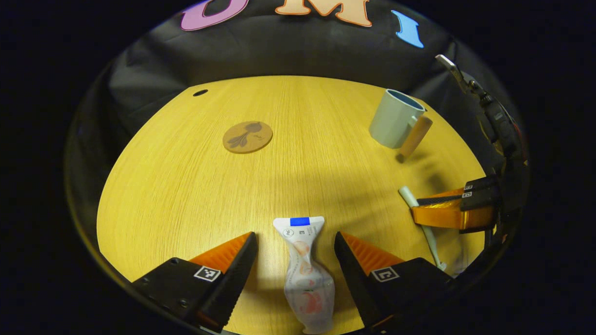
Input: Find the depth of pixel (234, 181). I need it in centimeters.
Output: 18.7 centimeters from the camera.
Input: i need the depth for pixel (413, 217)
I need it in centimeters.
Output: The camera is 16.1 centimeters from pixel (413, 217).
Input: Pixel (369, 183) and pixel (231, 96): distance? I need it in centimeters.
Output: They're about 39.3 centimeters apart.
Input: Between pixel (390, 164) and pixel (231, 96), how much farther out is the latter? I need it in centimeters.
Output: By about 12.6 centimeters.
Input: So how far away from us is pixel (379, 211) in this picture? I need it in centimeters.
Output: Estimated at 17.0 centimeters.
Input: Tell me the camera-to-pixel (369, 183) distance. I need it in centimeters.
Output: 19.8 centimeters.
